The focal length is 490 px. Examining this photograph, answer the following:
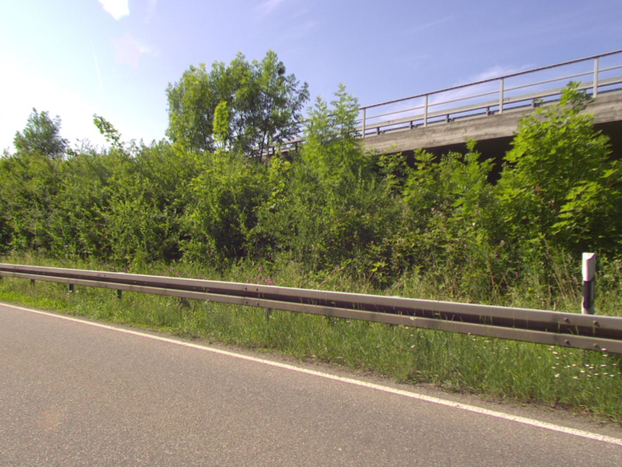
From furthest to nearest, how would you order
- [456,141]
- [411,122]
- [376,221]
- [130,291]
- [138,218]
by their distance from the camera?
[411,122]
[456,141]
[138,218]
[376,221]
[130,291]

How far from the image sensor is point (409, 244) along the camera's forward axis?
9017mm

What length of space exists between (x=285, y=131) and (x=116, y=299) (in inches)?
387

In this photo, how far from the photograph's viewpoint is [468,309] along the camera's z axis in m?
7.55

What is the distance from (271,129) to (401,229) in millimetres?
8821

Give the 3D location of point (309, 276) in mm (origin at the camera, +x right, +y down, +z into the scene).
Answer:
(-33, 833, 9990)

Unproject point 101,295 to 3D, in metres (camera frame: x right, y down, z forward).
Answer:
(-4.34, 1.26, 10.02)

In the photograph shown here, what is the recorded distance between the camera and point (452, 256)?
886 cm

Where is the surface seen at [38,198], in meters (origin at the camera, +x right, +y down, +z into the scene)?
(-9.74, -1.20, 17.13)

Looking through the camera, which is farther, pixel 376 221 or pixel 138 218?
pixel 138 218

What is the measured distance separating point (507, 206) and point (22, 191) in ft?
54.4

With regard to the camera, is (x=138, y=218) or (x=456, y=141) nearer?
(x=138, y=218)

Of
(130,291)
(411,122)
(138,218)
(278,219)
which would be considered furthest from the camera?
(411,122)

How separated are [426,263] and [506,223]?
4.97 feet

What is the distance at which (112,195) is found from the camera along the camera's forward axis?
594 inches

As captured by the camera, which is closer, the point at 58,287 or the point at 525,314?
the point at 525,314

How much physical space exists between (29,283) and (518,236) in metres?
11.2

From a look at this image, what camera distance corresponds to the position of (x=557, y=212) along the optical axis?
27.2ft

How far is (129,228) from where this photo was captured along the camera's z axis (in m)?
13.3

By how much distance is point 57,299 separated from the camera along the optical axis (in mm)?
10475

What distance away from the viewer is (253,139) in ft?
57.2

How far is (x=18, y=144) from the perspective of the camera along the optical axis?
85.3ft

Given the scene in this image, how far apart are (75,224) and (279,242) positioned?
7776mm
